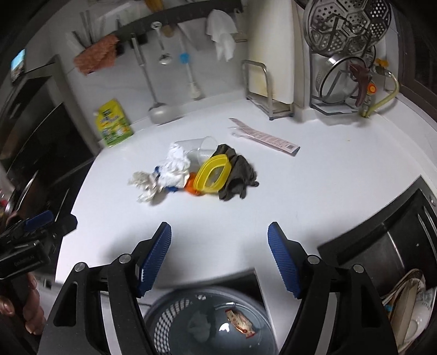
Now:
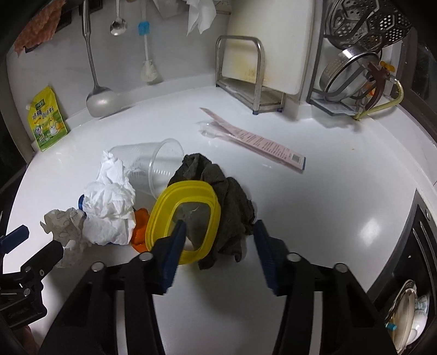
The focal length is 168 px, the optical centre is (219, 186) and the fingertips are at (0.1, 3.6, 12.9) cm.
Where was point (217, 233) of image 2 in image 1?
[227, 178]
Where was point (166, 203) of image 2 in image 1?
[206, 168]
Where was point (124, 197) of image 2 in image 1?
[184, 163]
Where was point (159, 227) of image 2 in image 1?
[201, 180]
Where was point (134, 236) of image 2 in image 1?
[187, 183]
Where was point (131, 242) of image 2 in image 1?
[185, 186]
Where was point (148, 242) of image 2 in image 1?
[194, 187]
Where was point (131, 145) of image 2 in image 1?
[185, 140]
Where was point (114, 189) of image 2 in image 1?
[178, 161]
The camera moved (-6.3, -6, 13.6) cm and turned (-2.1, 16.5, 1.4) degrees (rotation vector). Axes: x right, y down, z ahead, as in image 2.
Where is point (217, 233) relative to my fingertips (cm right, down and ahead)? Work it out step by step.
Match in image 1: (227, 178)
Lens distortion: small
Corrected for the turn = (227, 178) rotated by (2.1, -16.5, -1.4) degrees = (177, 172)
Parallax in y = 172 - 233 = -61 px
Pixels from centre = 172 - 186 = -14 px
Depth = (focal length * move down - pixels from centre * move ahead) / parallax = (168 * (-6) - (-14) * 13.6) / (-61) = (-1008 - (-190.4)) / (-61) = -817.6 / (-61) = 13.4 cm
Right of the camera ~ -0.1 cm
Down from the camera ~ 3.9 cm
Offset = (right, down, depth) - fingertips = (-0.1, 3.9, 13.4) - (0.1, 3.6, 12.9) = (-0.2, 0.3, 0.5) cm
Between the fingers? yes
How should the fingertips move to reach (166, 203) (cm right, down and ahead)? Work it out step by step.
Match in image 1: (206, 168)
Lens distortion: small
Corrected for the turn = (206, 168) rotated by (2.1, -16.5, -1.4) degrees = (154, 161)
Parallax in y = 161 - 203 = -42 px
Pixels from centre = 161 - 186 = -25 px
Depth = (focal length * move down - pixels from centre * move ahead) / parallax = (168 * (-6) - (-25) * 13.6) / (-42) = (-1008 - (-340)) / (-42) = -668 / (-42) = 15.9 cm
Right of the camera ~ -5.3 cm
Down from the camera ~ 1.7 cm
Offset = (right, down, depth) - fingertips = (-5.3, 1.7, 15.9) - (0.1, 3.6, 12.9) = (-5.4, -1.9, 3.0) cm
Between the fingers? no
